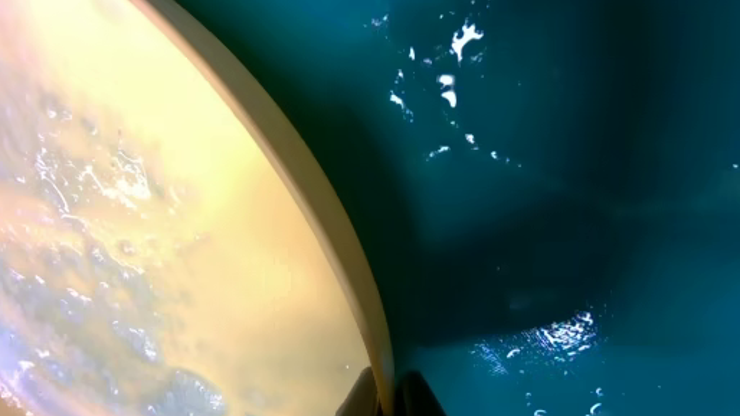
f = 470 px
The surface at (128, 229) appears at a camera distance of twelve centimetres.
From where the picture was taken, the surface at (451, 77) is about eight centimetres away.
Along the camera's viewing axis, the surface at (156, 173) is eleven centimetres out.
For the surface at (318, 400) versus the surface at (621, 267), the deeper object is the surface at (318, 400).
